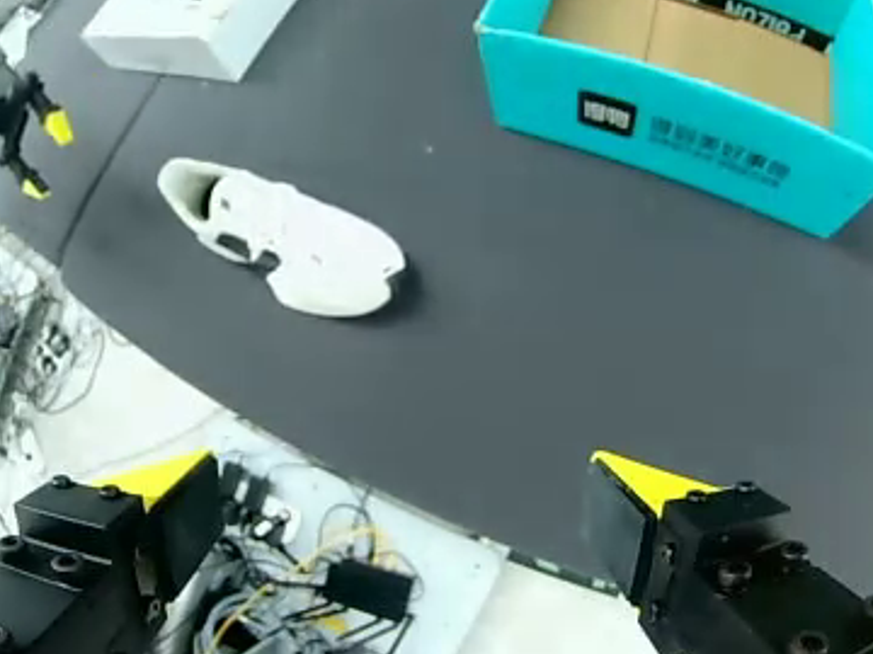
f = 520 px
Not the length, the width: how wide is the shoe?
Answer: About 8.9 cm.
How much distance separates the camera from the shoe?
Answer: About 47.7 cm.
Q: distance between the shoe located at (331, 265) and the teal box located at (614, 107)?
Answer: About 30.2 cm.
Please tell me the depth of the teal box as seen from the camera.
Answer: About 42.5 cm.
